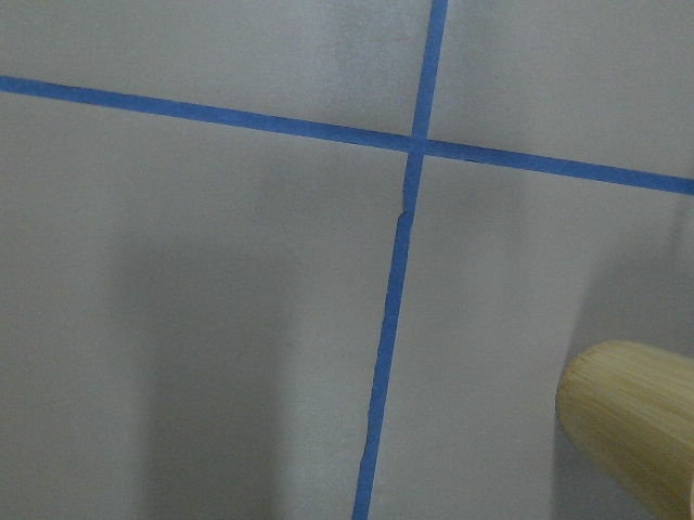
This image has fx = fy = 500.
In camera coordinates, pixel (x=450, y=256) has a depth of 13 in.
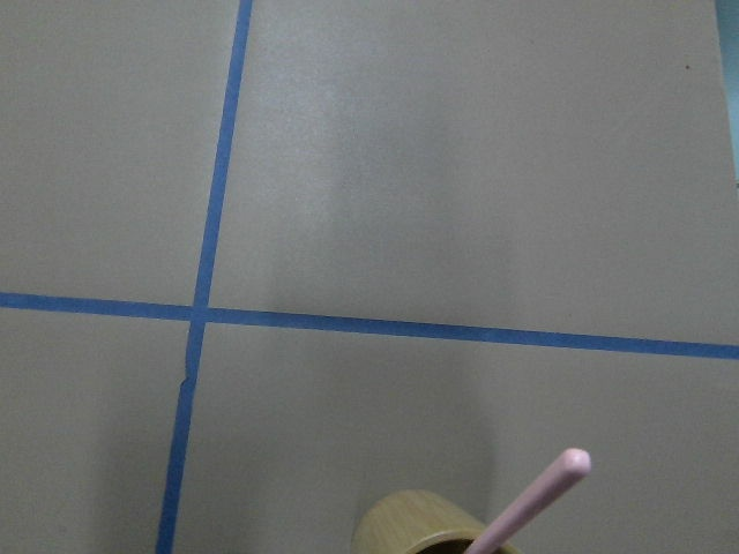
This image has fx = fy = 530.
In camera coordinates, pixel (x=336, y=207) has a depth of 16 in.
